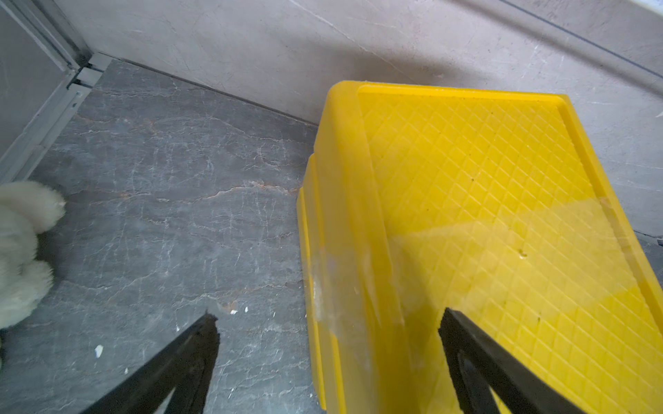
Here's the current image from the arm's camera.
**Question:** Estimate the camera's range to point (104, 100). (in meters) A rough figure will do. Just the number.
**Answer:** 0.31

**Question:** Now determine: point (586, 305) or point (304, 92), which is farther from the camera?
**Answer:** point (304, 92)

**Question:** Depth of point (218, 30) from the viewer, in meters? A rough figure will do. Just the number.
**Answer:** 0.28

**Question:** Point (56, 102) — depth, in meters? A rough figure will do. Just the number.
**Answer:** 0.30

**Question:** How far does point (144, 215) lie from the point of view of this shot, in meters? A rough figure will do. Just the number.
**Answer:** 0.28

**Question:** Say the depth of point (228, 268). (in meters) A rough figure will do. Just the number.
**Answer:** 0.29

